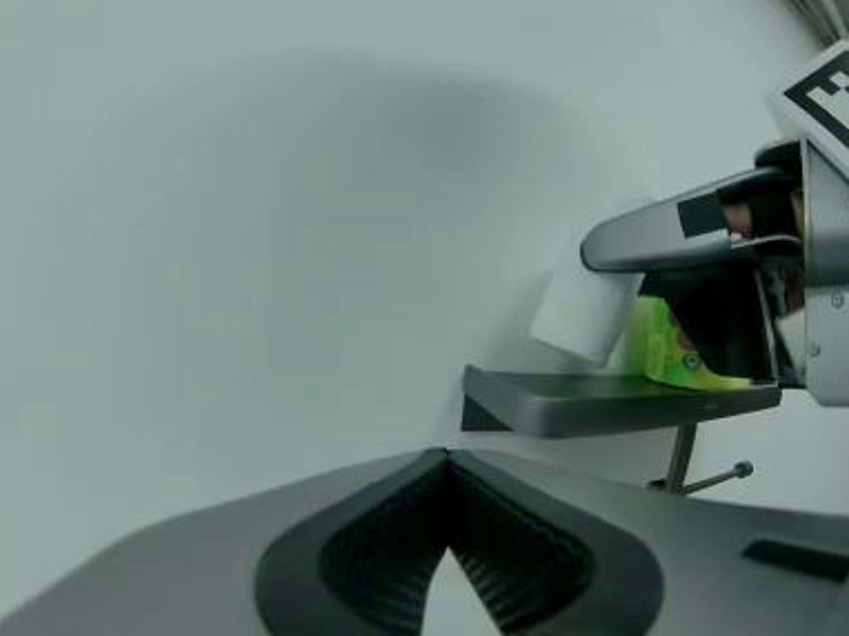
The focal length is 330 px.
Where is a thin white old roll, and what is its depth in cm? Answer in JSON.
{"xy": [583, 316], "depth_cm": 18.4}
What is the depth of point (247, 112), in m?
0.203
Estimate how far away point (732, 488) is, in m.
0.325
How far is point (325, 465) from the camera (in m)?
0.209
